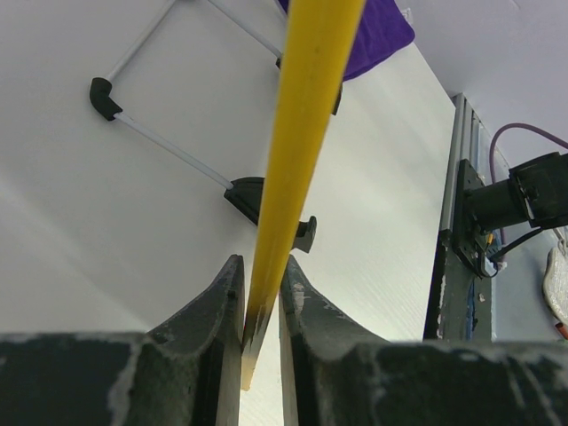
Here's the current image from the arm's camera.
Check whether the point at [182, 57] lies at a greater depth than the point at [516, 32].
No

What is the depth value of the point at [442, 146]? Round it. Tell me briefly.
About 0.59 m.

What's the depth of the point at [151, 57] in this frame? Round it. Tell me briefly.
Maybe 0.26 m.

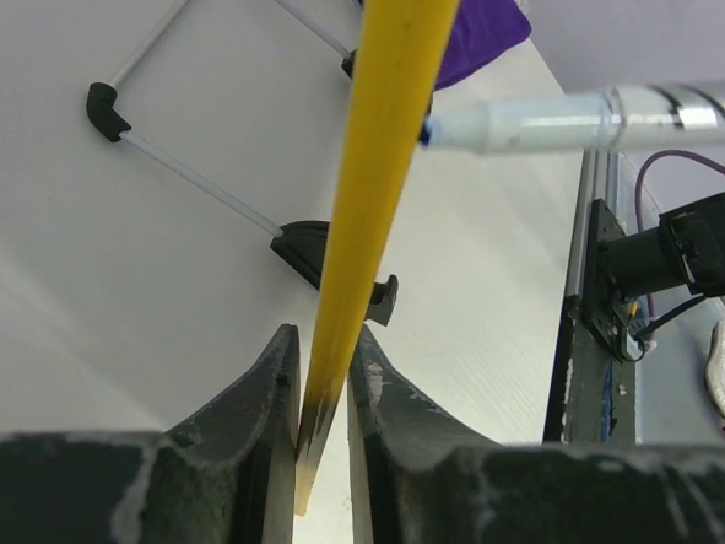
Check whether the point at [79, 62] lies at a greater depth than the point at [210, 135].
No

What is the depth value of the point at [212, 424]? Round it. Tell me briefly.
About 0.08 m.

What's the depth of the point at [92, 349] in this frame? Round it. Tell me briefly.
Maybe 0.19 m.

